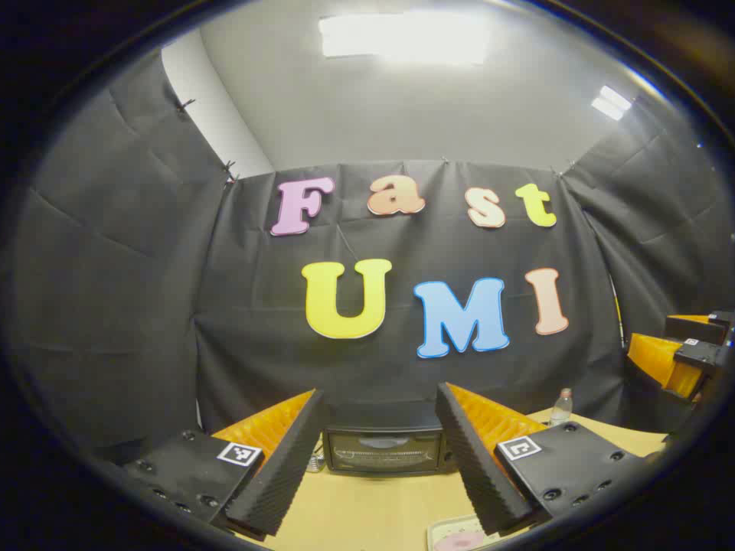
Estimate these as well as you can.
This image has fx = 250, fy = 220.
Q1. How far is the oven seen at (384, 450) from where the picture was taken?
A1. About 0.451 m.

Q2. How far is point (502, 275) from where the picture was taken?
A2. About 0.900 m.

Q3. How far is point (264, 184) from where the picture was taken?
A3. About 1.215 m.

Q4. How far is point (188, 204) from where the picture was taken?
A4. About 0.879 m.

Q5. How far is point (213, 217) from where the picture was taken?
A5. About 1.071 m.

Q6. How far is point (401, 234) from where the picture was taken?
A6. About 1.008 m.

